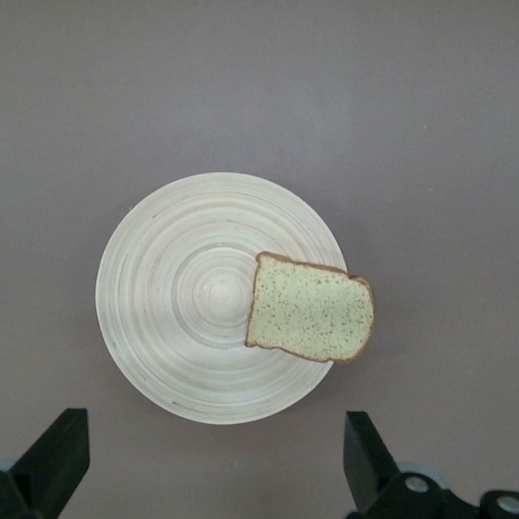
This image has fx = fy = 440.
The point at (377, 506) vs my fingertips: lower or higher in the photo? lower
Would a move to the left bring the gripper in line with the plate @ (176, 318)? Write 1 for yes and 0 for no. 1
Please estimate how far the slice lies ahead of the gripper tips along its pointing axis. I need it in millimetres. 330 millimetres
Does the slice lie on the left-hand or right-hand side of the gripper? right
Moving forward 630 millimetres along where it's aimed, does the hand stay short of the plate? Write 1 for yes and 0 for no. 0
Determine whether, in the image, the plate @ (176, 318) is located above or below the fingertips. above
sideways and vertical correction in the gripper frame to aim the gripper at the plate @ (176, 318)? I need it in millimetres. 78 millimetres left, 49 millimetres down
